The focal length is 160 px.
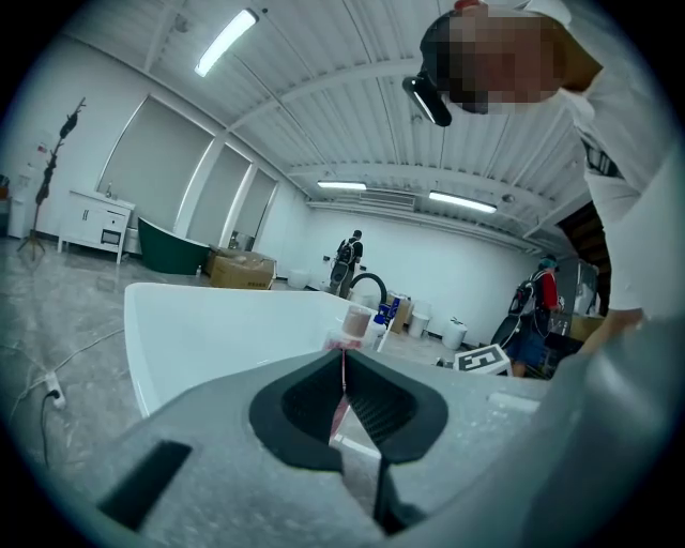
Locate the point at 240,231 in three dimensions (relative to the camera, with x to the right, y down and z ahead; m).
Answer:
(-2.511, -0.947, 3.512)

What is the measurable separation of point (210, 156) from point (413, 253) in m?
5.014

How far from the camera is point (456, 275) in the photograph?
11.295 feet

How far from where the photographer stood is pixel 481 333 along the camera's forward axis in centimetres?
305.0

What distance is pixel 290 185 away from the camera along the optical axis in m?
4.237

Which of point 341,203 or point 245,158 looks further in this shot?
point 341,203

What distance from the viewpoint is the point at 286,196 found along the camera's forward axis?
4.236m

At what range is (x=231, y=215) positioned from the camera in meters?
3.116

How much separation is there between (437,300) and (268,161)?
212.24 inches

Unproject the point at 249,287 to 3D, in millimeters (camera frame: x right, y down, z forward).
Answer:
(-1468, 269, 2337)

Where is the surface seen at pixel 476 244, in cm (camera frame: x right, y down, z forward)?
(330.0, -63.8, 329.8)

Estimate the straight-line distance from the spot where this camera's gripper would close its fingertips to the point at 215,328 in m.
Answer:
0.683

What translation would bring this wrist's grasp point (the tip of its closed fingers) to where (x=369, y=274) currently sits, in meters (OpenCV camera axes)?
(0.118, -0.034, 0.642)

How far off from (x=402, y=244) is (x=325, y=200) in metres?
2.810

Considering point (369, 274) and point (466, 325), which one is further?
point (466, 325)

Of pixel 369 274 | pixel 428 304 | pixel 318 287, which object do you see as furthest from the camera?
pixel 318 287

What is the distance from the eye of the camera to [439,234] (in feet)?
12.072

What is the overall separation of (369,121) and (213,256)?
3364 mm

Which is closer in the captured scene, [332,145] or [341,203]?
[332,145]

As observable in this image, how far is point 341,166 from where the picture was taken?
3.024 metres

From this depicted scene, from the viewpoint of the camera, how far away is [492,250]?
312.3cm

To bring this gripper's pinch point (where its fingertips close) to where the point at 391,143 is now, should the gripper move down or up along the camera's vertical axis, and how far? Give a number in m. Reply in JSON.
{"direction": "up", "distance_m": 2.076}

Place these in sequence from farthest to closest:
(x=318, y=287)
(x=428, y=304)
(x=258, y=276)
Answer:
(x=318, y=287) → (x=428, y=304) → (x=258, y=276)

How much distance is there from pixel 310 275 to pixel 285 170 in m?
2.961

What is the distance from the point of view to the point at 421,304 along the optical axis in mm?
3443

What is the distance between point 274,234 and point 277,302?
388.6 centimetres

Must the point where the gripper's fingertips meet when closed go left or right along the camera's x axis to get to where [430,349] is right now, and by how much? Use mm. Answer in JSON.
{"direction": "right", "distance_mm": 1679}
